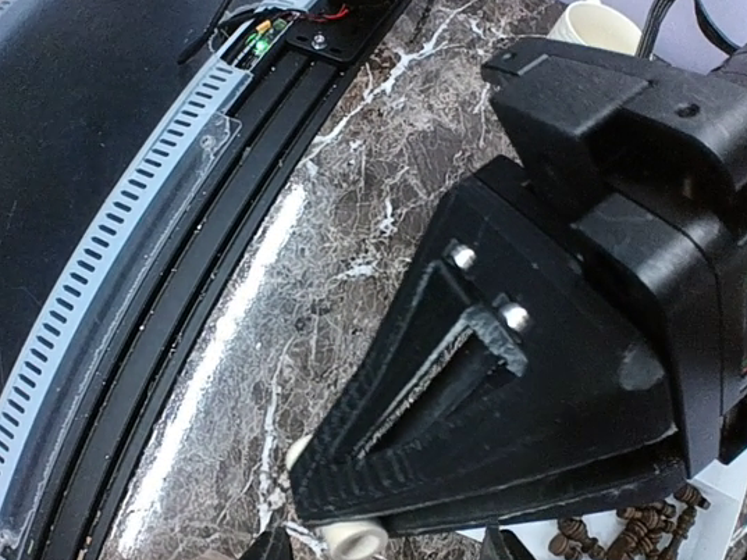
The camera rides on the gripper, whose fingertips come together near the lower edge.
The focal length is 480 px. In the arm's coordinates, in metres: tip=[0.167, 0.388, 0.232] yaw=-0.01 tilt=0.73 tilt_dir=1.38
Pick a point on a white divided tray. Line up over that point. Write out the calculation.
White divided tray: at (721, 484)
Spot straight below the gripper: (384, 550)
Gap right in the picture ≈ 0.320 m
Gap up in the picture ≈ -0.032 m, ignoring height (the point only appears above the landing spot because of the viewpoint)
Picture right, in the arm's axes = (cos(yaw), sin(yaw)) = (cos(-0.01), sin(-0.01)) = (1.000, -0.010)
Picture up, in the arm's axes = (-sin(yaw), cos(yaw)) = (0.010, 1.000)
Move = gap right · picture right + gap up · picture up = 0.320 · (1.000, -0.010) + (-0.032) · (0.010, 1.000) = (0.320, -0.035) m
New position = tip + move = (0.167, 0.388) + (0.320, -0.035) = (0.487, 0.353) m
Distance to move = √(0.320² + (-0.035)²) = 0.322 m
Already lined up (within 0.02 m)? 0.322 ≥ 0.02, so no
